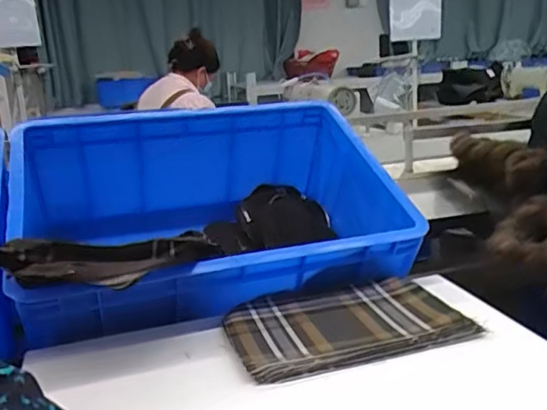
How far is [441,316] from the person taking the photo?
0.610 metres

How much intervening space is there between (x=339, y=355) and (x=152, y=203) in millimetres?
524

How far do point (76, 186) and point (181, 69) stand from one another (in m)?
1.499

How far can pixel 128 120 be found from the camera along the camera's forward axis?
863 millimetres

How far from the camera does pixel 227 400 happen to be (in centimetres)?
53.5

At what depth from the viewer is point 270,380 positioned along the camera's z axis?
0.541m

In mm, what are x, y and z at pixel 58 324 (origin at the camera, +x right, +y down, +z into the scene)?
(-236, 132, 605)

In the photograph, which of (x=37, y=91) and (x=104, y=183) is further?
(x=37, y=91)

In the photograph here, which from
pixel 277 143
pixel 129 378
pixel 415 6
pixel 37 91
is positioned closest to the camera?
pixel 129 378

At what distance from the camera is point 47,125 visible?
0.813 metres

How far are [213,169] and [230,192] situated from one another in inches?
2.45

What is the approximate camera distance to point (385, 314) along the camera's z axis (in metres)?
0.642

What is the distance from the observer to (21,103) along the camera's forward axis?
1.590 meters

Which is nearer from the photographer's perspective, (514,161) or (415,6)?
(514,161)

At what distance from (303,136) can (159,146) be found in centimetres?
25.3

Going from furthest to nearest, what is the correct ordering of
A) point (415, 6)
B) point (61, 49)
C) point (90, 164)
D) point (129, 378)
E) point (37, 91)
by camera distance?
point (415, 6) > point (61, 49) > point (37, 91) > point (90, 164) > point (129, 378)

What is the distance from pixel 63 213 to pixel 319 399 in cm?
59.1

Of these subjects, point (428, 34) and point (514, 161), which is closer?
point (514, 161)

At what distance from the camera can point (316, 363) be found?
21.72 inches

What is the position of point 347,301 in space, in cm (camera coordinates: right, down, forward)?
(9.2, 12.0, 68.0)

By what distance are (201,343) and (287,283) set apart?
0.139m

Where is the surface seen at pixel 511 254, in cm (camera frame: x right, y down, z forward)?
(40.2, 8.4, 92.8)

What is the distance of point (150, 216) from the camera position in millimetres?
990
